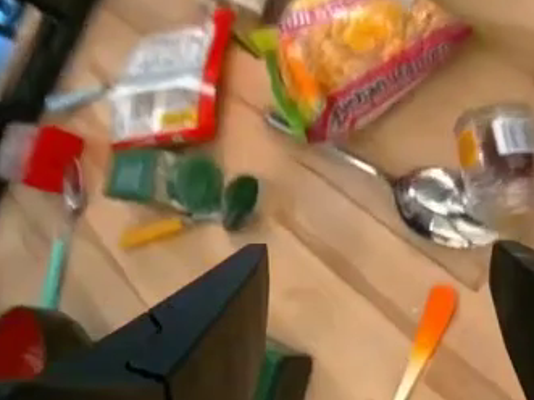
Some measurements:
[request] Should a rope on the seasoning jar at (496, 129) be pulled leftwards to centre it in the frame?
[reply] Yes
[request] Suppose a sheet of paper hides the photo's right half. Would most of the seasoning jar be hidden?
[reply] Yes
